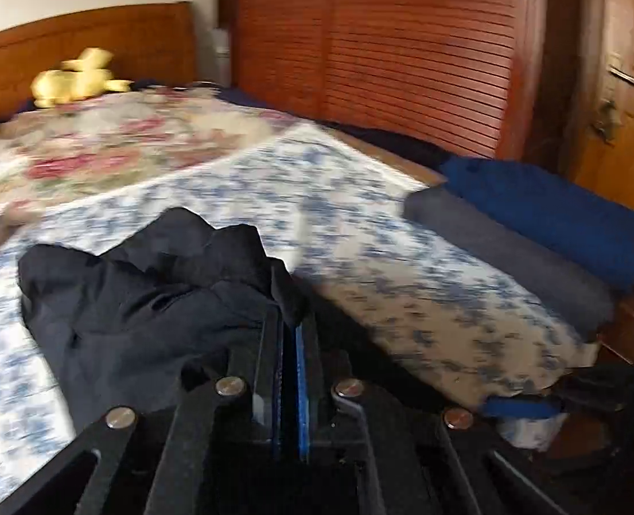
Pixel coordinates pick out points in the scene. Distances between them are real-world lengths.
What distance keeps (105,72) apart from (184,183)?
1.17 meters

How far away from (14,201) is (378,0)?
111.6 centimetres

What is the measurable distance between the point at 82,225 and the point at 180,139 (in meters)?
0.49

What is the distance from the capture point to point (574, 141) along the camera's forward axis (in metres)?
0.94

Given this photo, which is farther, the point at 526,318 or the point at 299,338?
the point at 526,318

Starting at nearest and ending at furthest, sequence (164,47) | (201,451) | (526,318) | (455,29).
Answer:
(201,451)
(526,318)
(455,29)
(164,47)

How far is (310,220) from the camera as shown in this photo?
1.988 feet

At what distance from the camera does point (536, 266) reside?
403mm

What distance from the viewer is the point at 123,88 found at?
1.30 metres

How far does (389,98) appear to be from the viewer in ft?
3.04

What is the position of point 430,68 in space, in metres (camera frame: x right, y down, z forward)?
(0.303, -0.478, 0.783)

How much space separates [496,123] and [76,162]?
3.719 ft

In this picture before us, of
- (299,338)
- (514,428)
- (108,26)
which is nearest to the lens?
(299,338)

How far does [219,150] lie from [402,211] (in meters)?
0.53

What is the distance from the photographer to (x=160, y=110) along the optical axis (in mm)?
1250

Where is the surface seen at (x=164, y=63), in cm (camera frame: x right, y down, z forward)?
(-81.9, -104.0, 157.0)

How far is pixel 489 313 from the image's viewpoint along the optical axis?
0.41 m

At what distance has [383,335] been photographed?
1.307ft

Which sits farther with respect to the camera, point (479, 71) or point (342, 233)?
point (479, 71)

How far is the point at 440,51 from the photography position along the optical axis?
0.74 meters

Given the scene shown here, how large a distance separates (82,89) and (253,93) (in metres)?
0.82

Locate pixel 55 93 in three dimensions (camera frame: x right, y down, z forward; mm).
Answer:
(-1161, -712, 1124)

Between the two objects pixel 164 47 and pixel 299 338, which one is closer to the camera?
pixel 299 338
